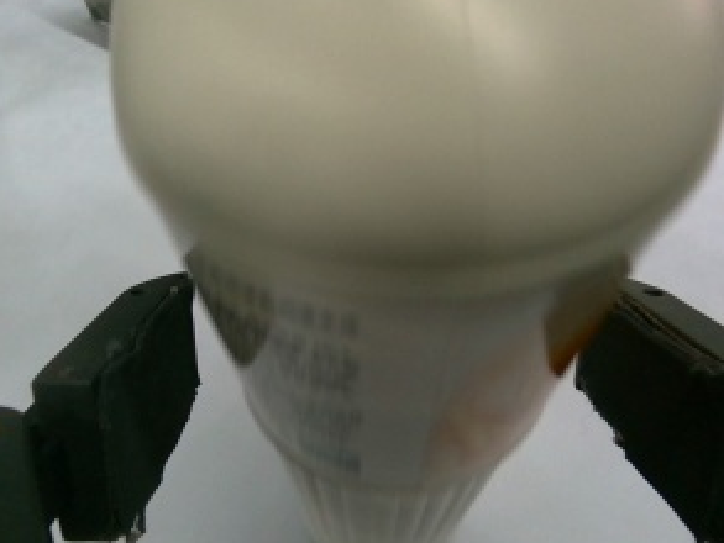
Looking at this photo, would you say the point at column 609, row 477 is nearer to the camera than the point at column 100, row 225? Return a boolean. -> True
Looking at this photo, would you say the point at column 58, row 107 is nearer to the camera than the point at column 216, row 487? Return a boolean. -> False
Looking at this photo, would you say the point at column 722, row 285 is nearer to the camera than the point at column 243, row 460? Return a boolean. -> False
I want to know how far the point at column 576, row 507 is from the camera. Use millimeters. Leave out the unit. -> 181
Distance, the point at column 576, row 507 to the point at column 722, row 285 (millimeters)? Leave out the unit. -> 119
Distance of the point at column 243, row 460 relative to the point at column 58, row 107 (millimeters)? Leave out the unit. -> 252
